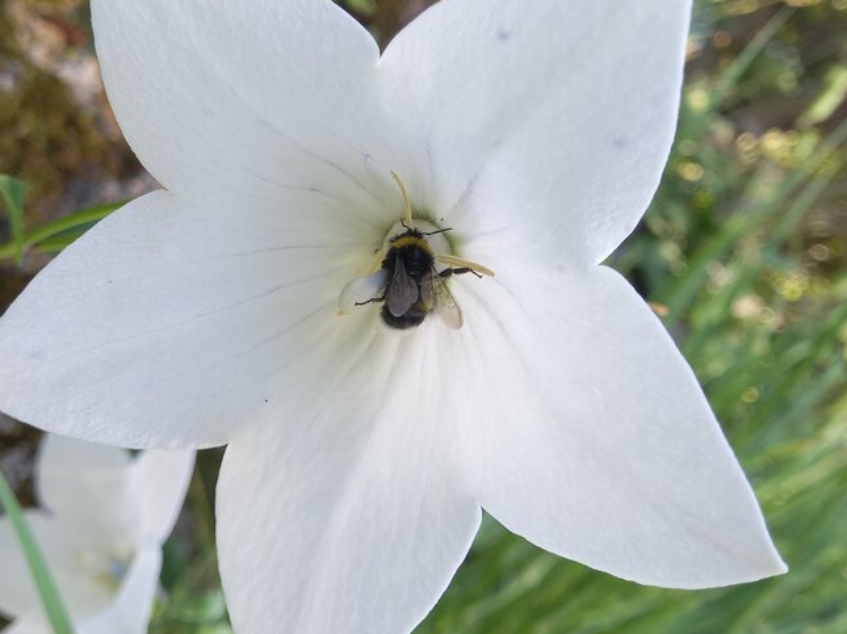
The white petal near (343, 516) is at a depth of 4 inches.
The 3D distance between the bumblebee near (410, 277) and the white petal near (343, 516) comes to 1 inch.
